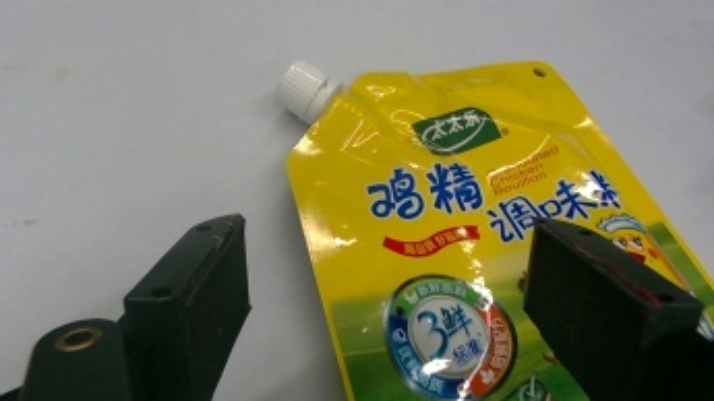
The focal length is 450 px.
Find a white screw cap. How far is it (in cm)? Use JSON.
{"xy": [309, 91], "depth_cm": 18.3}
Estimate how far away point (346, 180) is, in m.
0.17
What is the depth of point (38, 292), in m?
0.14
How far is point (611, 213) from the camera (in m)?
0.17
